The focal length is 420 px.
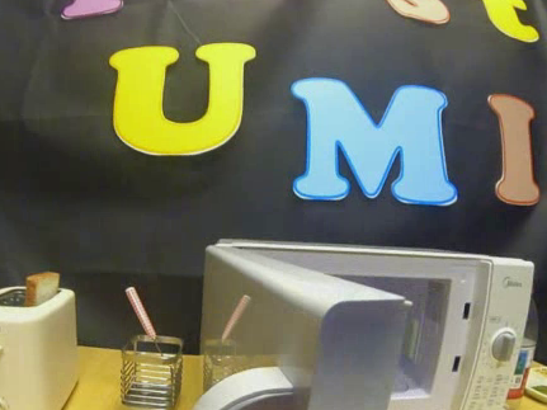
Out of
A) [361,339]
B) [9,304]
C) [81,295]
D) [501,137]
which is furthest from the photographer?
[501,137]

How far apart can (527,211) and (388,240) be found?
376 mm

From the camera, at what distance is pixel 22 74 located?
2.655 ft

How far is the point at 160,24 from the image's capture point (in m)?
0.878

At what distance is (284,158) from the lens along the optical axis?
2.681ft

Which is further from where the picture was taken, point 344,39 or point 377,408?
point 344,39

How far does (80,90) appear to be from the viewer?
2.679 feet

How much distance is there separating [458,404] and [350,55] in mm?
794

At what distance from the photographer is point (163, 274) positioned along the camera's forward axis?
30.37 inches

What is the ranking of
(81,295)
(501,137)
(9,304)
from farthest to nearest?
(501,137) → (81,295) → (9,304)

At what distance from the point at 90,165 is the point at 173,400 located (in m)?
0.563

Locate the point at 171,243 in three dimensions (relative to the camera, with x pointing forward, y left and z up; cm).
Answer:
(78.2, 19.5, -8.2)

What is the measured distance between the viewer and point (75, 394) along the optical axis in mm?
476

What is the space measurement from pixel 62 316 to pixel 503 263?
54.8cm

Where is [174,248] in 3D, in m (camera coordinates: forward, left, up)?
(0.781, 0.190, -0.093)

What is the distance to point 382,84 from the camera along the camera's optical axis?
0.861m

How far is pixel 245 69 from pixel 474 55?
22.83 inches

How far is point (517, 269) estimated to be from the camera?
1.443 feet

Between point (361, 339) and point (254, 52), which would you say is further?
point (254, 52)

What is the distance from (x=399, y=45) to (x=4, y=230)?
3.303 ft

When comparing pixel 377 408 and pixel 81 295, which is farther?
pixel 81 295

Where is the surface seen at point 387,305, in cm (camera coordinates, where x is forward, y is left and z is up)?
(11.9, -3.5, -3.3)

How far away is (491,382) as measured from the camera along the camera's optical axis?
0.429 meters
